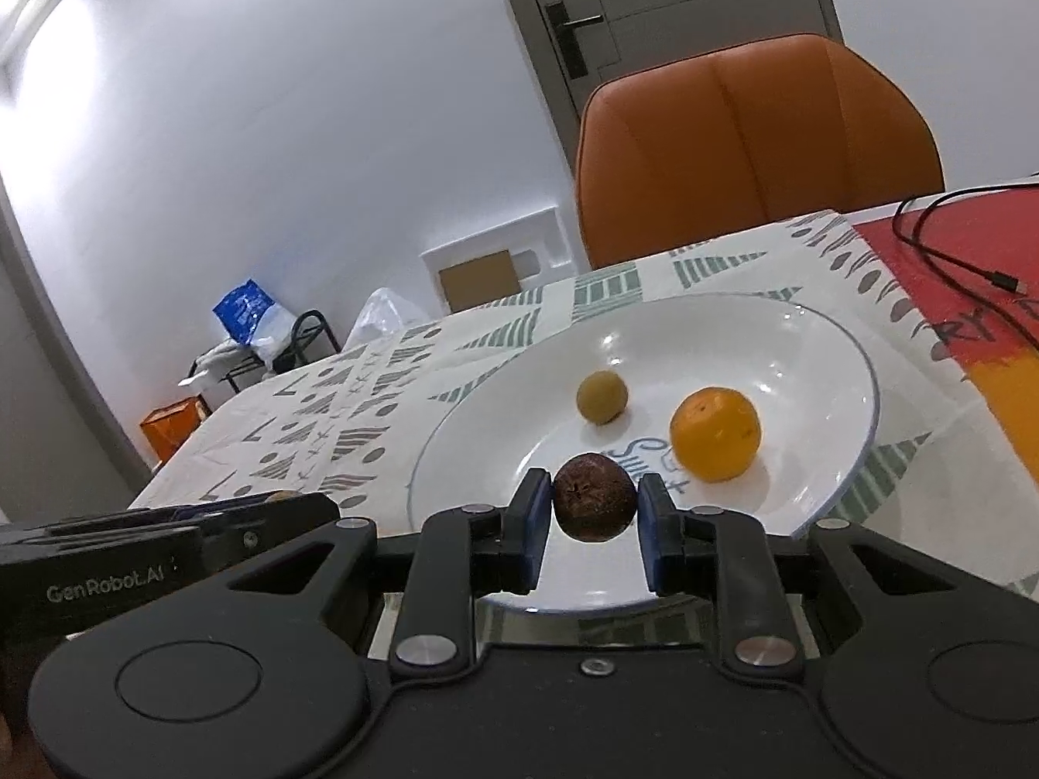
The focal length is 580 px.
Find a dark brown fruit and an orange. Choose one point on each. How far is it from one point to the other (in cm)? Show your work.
Dark brown fruit: pixel (595, 496), depth ~ 12.5 cm
Orange: pixel (716, 430), depth ~ 22.4 cm
Gap across the image ~ 4.7 cm
Depth gap = 22.4 - 12.5 = 9.9 cm
Straight-line distance = sqrt(gap across the image**2 + depth gap**2) = sqrt(4.7**2 + 9.9**2) = 11.0 cm
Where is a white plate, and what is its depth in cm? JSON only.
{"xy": [806, 374], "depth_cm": 24.8}
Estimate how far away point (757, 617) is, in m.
0.063
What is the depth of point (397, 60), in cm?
148.4
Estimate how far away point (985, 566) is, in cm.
15.0
